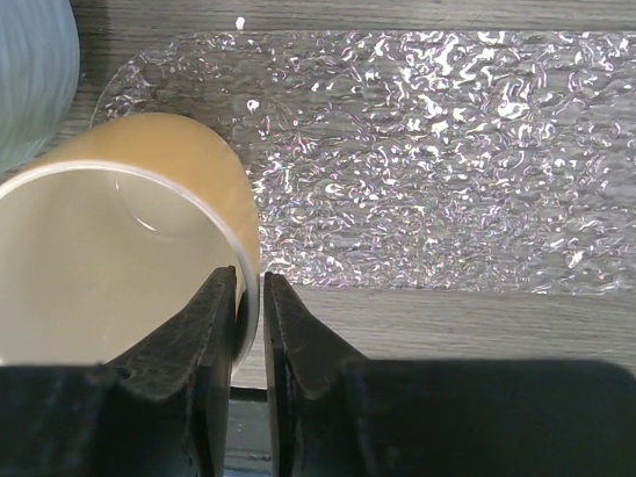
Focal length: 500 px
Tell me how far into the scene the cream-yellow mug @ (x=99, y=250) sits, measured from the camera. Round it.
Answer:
18 centimetres
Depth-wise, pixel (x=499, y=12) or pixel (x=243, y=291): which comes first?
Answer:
pixel (x=243, y=291)
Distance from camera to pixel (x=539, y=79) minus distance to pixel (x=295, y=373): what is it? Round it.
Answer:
13 centimetres
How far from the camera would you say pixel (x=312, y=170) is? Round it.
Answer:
22 centimetres
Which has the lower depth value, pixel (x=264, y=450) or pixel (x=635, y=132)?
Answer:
pixel (x=635, y=132)
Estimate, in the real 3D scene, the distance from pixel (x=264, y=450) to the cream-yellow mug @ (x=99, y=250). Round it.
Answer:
18 centimetres
